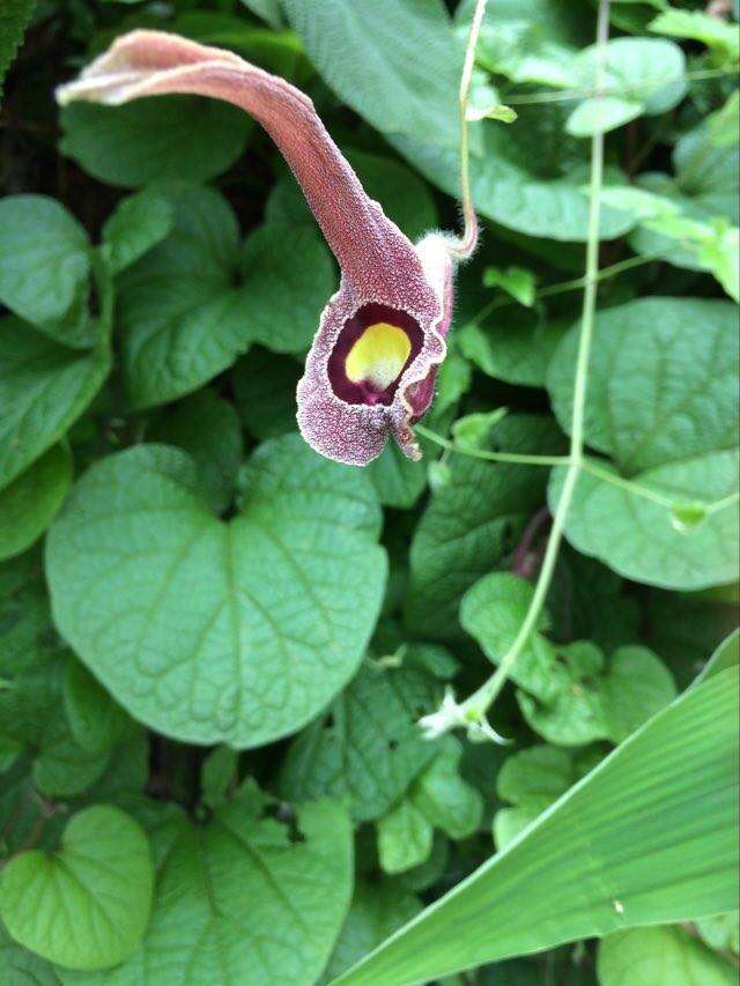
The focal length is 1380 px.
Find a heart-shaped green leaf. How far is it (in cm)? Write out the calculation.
Pixel: (219, 590)
Edge pixels: (50, 583), (380, 594)
Span in the image = √((380 - 50)² + (594 - 583)²) = 330 px
True span ≈ 8.7 cm
Distance = focal length · true span / span in the image = 1380 · 8.7 / 330 = 36.4 cm
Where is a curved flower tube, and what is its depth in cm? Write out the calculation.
Pixel: (359, 232)
Edge pixels: (175, 35), (417, 454)
Span in the image = √((417 - 175)² + (454 - 35)²) = 484 px
True span ≈ 7.9 cm
Distance = focal length · true span / span in the image = 1380 · 7.9 / 484 = 22.5 cm
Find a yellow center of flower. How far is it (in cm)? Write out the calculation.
Pixel: (378, 355)
Edge pixels: (354, 383), (401, 328)
Span in the image = √((401 - 354)² + (383 - 328)²) = 72 px
True span ≈ 1.2 cm
Distance = focal length · true span / span in the image = 1380 · 1.2 / 72 = 23.0 cm
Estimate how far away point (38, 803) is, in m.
0.375
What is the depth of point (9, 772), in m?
0.375
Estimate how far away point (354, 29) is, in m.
0.317
